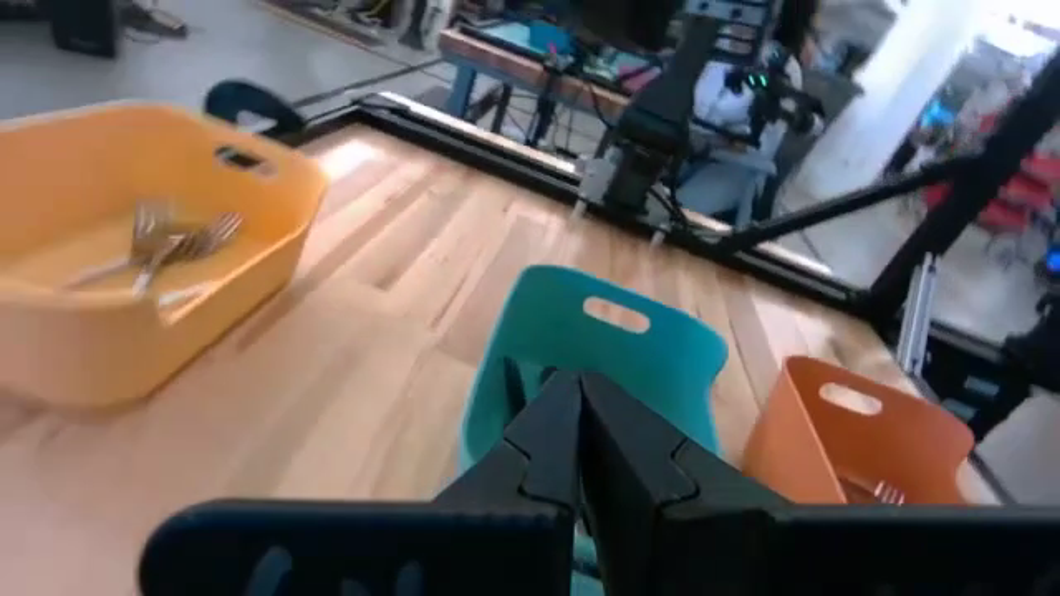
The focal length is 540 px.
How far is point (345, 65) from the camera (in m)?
3.850
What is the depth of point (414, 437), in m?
0.304
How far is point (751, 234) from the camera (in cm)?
68.6
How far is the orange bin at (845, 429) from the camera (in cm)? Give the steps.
True size ≈ 14.1 cm
Edge pixels: (763, 413), (958, 489)
Size in pixels = √((958 − 763)² + (489 − 413)²) = 209 px
Depth = focal length × true size / size in pixels = 540 × 14.1 / 209 = 36.4 cm
